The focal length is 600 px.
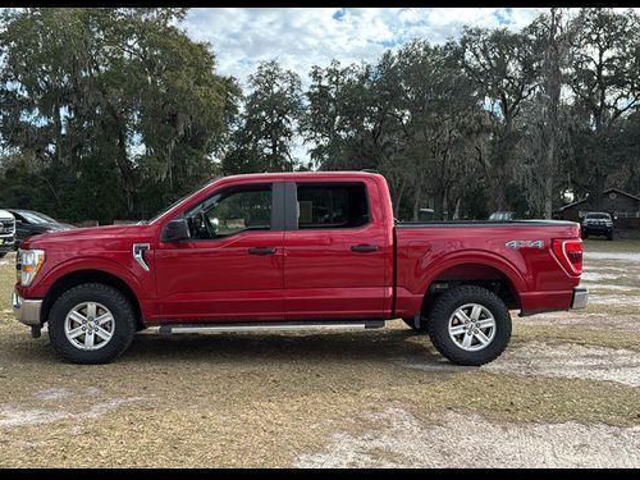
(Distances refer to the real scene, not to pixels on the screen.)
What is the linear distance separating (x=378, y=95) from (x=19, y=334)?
3455 cm

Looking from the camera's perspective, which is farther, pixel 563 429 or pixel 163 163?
pixel 163 163

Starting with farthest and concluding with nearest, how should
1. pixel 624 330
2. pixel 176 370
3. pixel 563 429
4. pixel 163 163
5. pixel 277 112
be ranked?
pixel 277 112 → pixel 163 163 → pixel 624 330 → pixel 176 370 → pixel 563 429

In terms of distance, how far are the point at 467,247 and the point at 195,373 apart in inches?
116

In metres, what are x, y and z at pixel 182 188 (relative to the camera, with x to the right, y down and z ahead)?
(-8.87, -3.30, 38.38)

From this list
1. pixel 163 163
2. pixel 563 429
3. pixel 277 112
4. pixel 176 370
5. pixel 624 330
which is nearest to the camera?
pixel 563 429

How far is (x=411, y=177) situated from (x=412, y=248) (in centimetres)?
3349

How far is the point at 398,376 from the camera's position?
220 inches

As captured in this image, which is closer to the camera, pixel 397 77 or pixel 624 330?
pixel 624 330

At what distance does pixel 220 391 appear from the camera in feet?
16.7

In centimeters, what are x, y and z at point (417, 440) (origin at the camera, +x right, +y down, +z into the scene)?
(65, 134, 404)

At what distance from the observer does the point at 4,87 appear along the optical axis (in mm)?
35010

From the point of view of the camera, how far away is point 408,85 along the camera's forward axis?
125 ft

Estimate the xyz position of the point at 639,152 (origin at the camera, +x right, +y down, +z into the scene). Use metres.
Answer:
(19.68, -5.37, 37.64)

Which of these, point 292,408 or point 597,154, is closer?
point 292,408

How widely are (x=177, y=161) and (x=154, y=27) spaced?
309 inches

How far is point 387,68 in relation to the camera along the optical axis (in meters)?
39.4

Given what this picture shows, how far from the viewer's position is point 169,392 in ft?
16.5

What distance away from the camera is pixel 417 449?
3.89 meters

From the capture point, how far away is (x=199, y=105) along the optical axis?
113 ft

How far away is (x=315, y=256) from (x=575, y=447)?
112 inches

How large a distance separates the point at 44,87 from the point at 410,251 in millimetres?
34894

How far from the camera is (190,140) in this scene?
3659 centimetres
